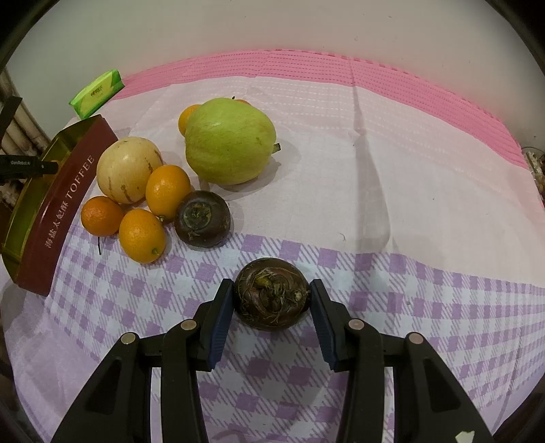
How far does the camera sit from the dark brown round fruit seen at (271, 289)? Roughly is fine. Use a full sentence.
From the lens, the dark brown round fruit seen at (271, 289) is about 10 cm away.
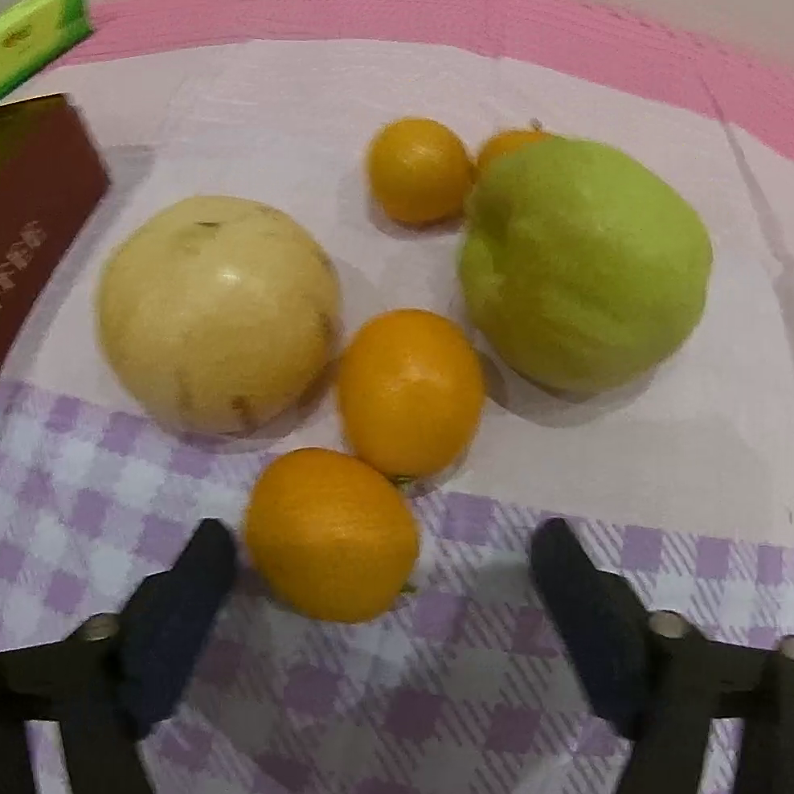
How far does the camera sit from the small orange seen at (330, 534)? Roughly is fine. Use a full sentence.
From the lens, the small orange seen at (330, 534) is about 9 cm away.
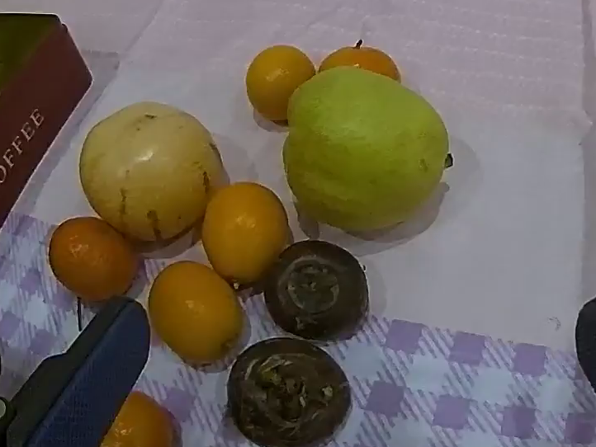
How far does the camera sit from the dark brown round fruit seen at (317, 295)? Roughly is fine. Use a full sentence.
From the lens, the dark brown round fruit seen at (317, 295) is about 18 cm away.
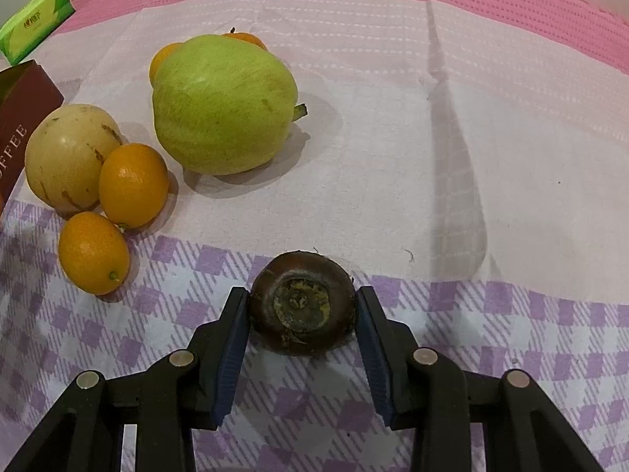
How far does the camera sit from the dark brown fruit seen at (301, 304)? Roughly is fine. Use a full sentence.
From the lens, the dark brown fruit seen at (301, 304) is about 10 cm away.
